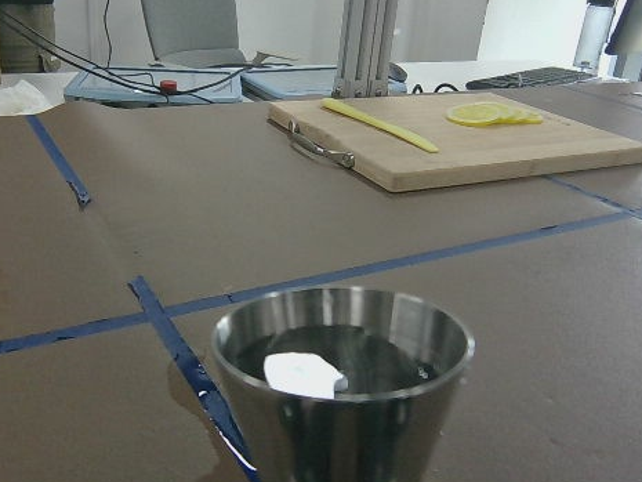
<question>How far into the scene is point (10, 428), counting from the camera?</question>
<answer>0.252m</answer>
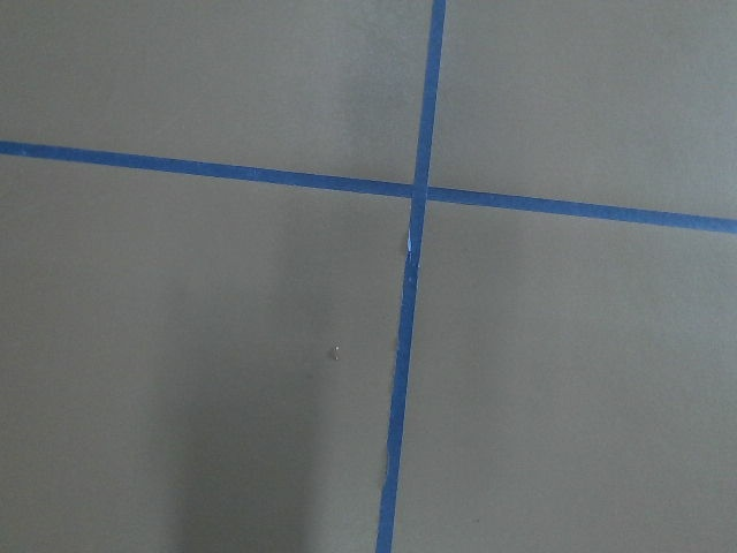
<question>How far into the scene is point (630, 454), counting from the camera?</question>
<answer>0.362m</answer>
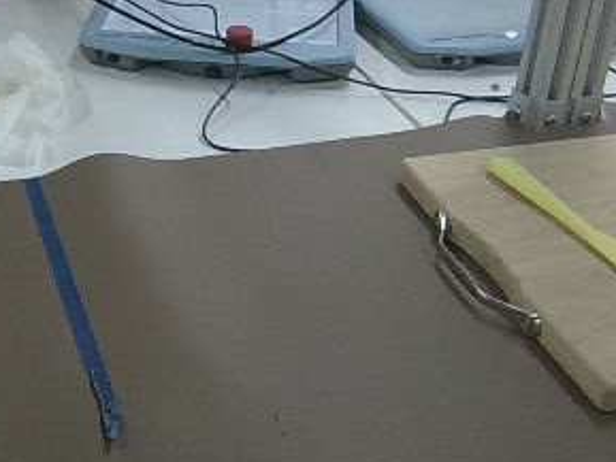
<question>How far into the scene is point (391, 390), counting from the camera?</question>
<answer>0.500m</answer>
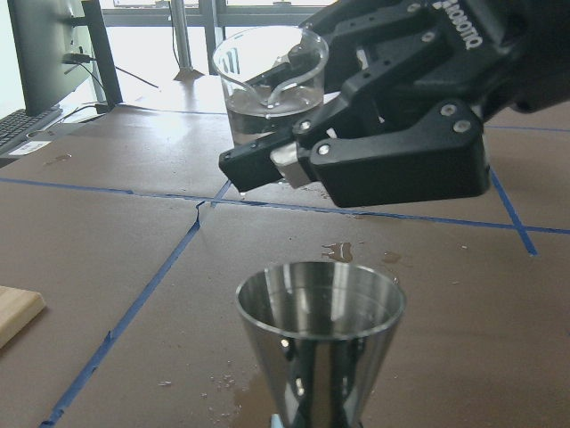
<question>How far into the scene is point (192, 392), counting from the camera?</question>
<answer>0.319m</answer>
